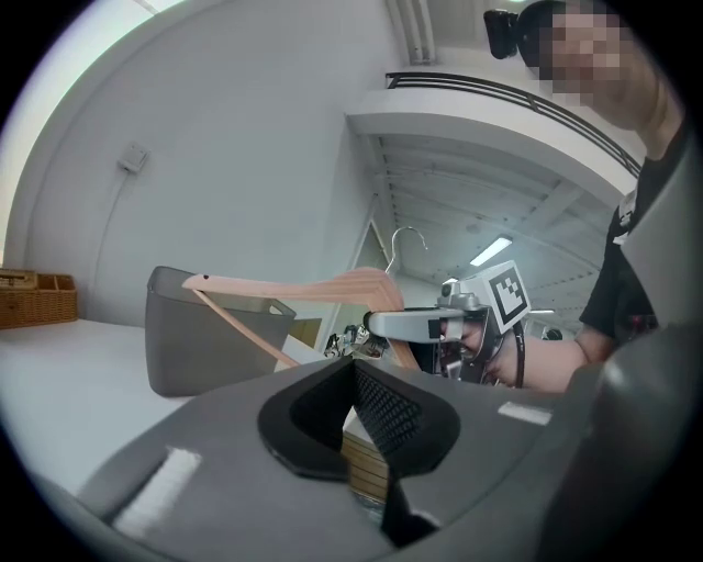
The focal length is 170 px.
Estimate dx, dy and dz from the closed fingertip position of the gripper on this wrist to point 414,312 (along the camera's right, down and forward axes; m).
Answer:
(0.059, -0.018, 0.056)

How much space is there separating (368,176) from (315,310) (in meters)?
1.645

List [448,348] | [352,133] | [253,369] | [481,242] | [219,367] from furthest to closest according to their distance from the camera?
[481,242] → [352,133] → [253,369] → [219,367] → [448,348]

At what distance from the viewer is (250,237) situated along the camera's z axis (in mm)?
768

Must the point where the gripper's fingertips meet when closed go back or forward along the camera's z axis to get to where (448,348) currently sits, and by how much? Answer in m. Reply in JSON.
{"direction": "forward", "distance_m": 0.061}

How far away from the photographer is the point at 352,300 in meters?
0.191

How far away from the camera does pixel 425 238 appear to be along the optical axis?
3205 millimetres

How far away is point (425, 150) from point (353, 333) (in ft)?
11.042

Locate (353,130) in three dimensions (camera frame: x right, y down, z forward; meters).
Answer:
(0.022, -1.322, 1.175)

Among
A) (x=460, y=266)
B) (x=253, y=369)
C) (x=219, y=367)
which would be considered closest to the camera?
(x=219, y=367)

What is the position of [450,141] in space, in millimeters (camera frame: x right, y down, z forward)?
(934, -1288, 1134)

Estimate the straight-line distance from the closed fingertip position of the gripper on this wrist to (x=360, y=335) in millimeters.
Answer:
3977

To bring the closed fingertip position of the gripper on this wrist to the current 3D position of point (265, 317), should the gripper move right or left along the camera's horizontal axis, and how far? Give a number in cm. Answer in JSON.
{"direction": "left", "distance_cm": 21.0}

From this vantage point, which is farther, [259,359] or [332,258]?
[332,258]

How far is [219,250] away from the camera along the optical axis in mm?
629

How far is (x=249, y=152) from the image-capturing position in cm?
58.1

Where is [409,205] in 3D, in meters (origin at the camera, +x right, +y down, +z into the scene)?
(0.929, -1.162, 2.426)

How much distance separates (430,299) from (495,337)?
16.278ft

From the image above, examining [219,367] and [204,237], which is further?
[204,237]

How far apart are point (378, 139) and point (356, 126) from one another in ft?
1.338

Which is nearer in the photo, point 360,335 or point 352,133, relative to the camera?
point 352,133

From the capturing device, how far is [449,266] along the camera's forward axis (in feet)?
12.749

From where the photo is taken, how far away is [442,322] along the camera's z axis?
159mm

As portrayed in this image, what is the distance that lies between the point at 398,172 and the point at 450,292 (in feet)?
7.047

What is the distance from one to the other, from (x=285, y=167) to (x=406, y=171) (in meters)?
1.562

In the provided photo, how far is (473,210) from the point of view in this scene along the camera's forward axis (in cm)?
185.5

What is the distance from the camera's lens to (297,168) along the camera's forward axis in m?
0.870
